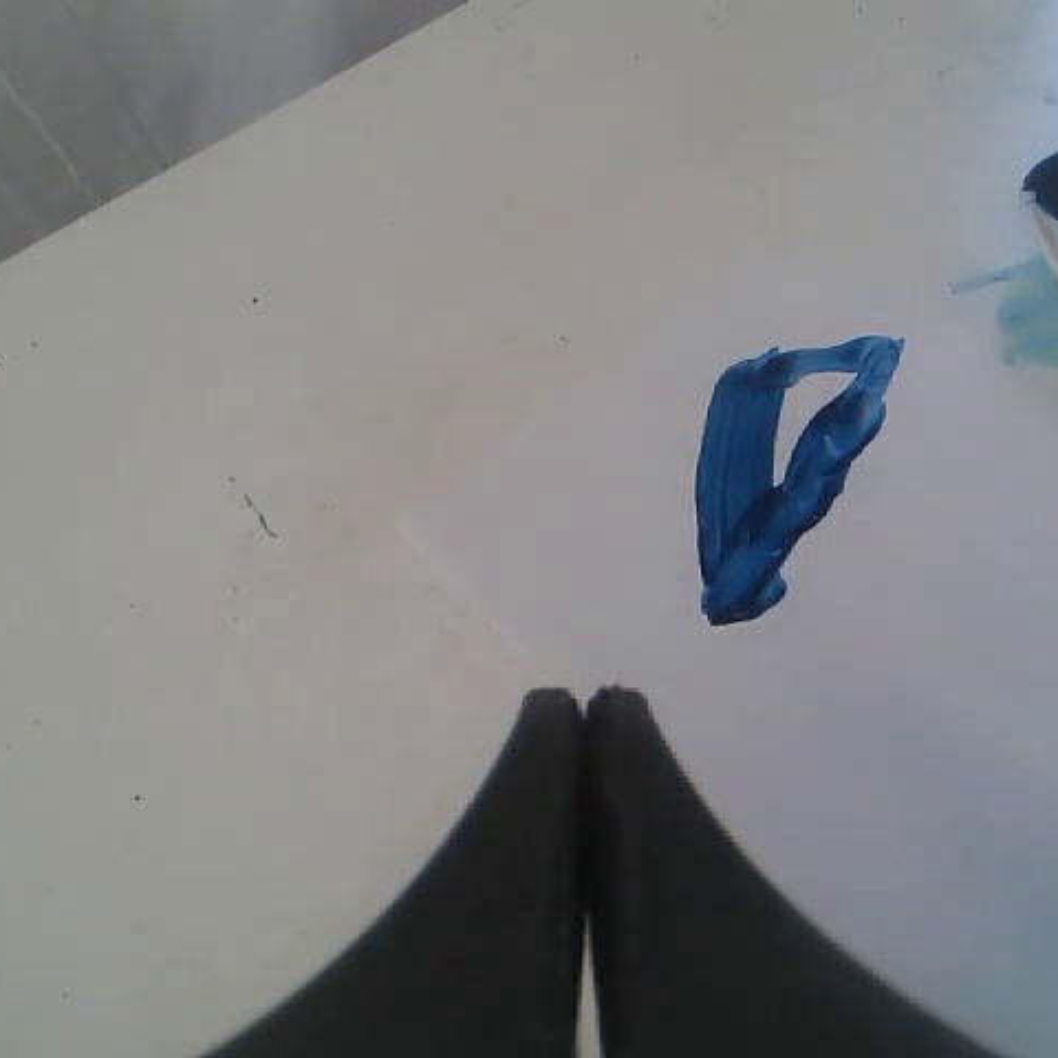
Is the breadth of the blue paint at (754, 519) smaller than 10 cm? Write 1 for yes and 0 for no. 1
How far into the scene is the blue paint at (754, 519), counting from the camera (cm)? 38.7 cm
